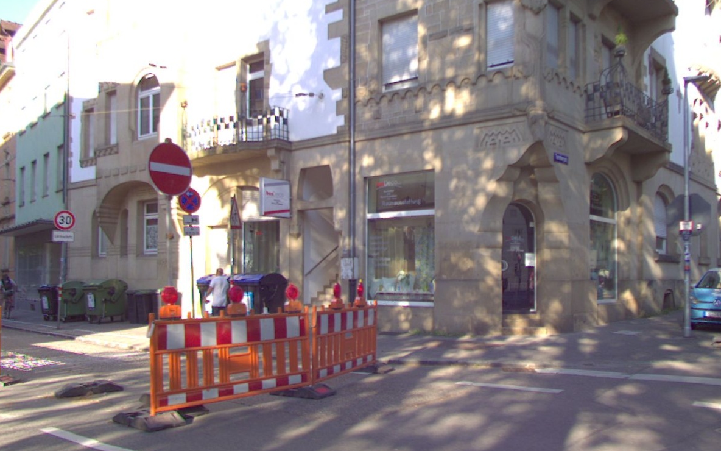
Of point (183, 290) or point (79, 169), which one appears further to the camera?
point (79, 169)

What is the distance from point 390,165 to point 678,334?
25.9 ft

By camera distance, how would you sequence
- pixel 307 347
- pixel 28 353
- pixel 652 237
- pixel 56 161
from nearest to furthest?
1. pixel 307 347
2. pixel 28 353
3. pixel 652 237
4. pixel 56 161

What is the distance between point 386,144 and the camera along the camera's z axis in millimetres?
15132

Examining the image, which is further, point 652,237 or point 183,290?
point 183,290

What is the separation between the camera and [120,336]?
19.1m

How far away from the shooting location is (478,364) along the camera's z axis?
10.3 metres

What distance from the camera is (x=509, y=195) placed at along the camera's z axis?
13427 millimetres

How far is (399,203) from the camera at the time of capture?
17.6m

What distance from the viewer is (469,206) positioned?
1363cm

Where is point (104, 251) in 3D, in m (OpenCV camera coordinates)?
(-9.71, 0.97, 23.39)

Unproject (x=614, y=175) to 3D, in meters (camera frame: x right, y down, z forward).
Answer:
(6.85, -1.30, 16.28)

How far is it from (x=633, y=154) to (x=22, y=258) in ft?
90.1

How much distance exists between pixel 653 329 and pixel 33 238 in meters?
22.8

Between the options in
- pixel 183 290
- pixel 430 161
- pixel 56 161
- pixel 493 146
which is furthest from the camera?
pixel 56 161

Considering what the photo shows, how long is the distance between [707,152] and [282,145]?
16.8 meters

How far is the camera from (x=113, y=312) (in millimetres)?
20121

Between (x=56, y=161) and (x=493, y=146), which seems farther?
(x=56, y=161)

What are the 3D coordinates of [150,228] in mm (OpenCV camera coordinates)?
(-7246, 136, 21277)

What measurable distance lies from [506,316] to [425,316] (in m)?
1.85

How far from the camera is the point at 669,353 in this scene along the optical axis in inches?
439

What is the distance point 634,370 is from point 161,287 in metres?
15.2

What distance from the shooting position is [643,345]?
12.2m
